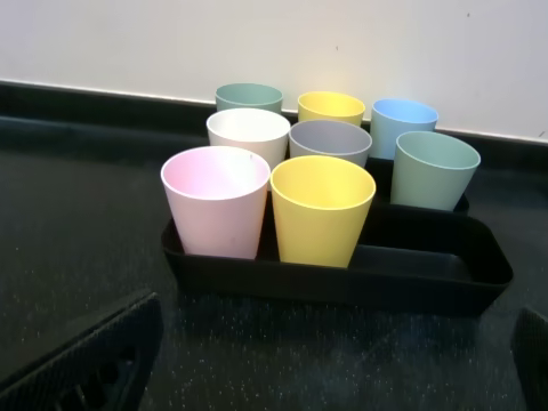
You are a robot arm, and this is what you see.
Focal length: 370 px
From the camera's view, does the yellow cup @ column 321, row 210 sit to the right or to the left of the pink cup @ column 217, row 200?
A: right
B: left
A
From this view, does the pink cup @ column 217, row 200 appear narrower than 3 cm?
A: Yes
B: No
B
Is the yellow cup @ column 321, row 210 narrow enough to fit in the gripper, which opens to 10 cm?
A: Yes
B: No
A
